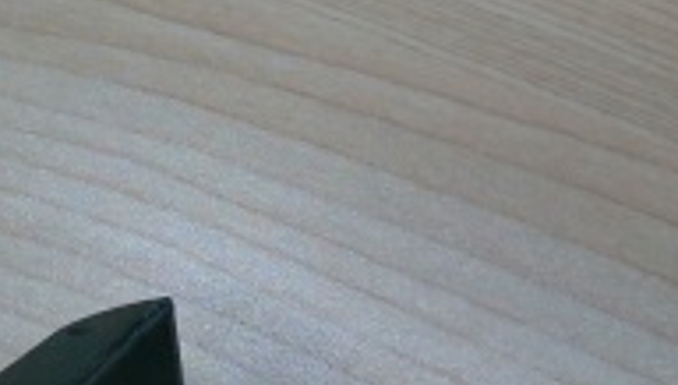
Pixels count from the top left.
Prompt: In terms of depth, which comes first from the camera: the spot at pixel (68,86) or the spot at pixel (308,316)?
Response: The spot at pixel (308,316)

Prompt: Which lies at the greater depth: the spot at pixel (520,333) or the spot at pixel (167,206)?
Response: The spot at pixel (167,206)

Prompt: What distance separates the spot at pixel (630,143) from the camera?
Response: 4.5 in

